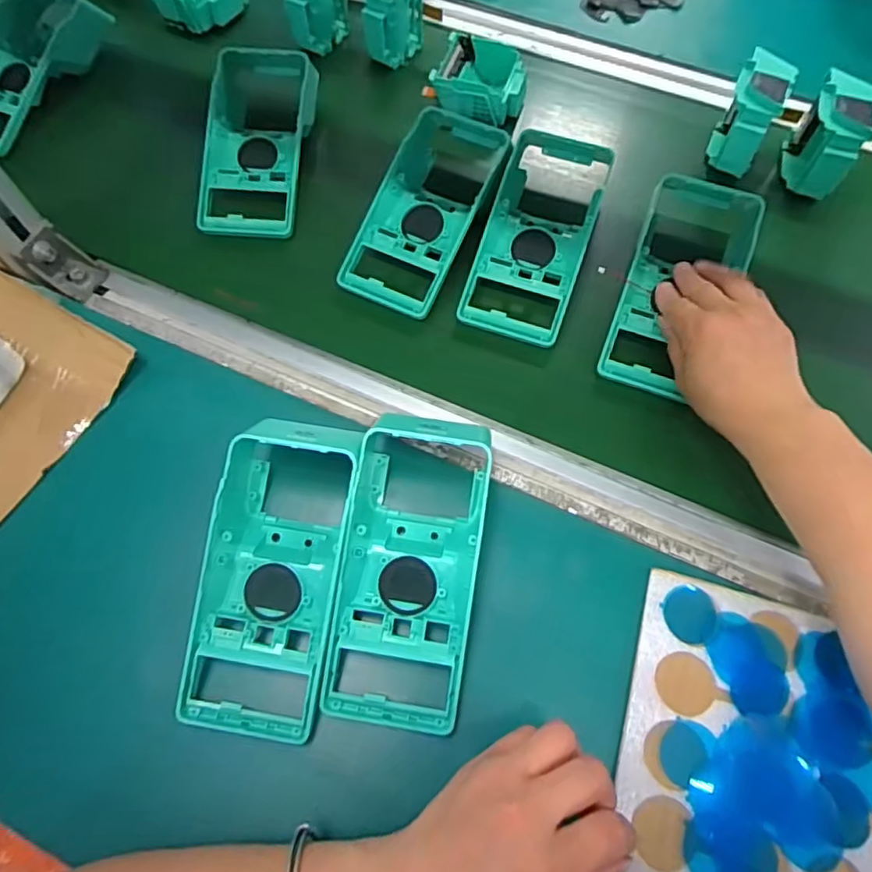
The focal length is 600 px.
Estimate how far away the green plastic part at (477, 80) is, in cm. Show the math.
Opposite edges: (429, 73), (523, 105)
Real size ≈ 9.3 cm
Size in the image = sqrt((523 - 429)^2 + (105 - 73)^2) = 99 px
Depth = focal length * real size / size in the image = 600 * 9.3 / 99 = 56.4 cm
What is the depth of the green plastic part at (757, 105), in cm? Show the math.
Opposite edges: (777, 56), (721, 174)
Real size ≈ 11.3 cm
Size in the image = sqrt((777 - 721)^2 + (174 - 56)^2) = 131 px
Depth = focal length * real size / size in the image = 600 * 11.3 / 131 = 51.8 cm
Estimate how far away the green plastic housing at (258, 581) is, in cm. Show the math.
Opposite edges: (295, 421), (241, 736)
Real size ≈ 19.6 cm
Size in the image = sqrt((295 - 241)^2 + (736 - 421)^2) = 320 px
Depth = focal length * real size / size in the image = 600 * 19.6 / 320 = 36.8 cm
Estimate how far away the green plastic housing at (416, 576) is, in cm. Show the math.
Opposite edges: (430, 419), (385, 726)
Real size ≈ 19.1 cm
Size in the image = sqrt((430 - 385)^2 + (726 - 419)^2) = 310 px
Depth = focal length * real size / size in the image = 600 * 19.1 / 310 = 37.0 cm
